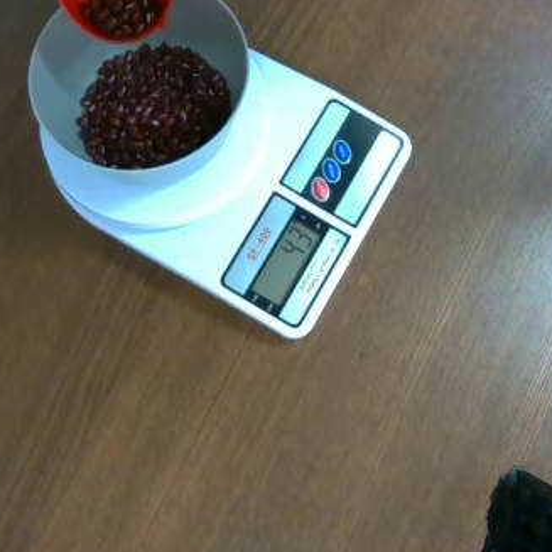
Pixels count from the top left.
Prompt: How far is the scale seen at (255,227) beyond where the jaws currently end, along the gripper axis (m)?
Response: 0.25

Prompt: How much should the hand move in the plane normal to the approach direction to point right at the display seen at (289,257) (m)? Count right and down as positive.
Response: (0.03, 0.05)

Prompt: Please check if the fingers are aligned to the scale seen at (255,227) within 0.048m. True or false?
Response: true

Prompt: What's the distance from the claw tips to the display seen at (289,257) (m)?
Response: 0.25

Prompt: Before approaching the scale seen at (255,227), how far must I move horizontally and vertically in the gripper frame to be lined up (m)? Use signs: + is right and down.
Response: (0.01, 0.04)

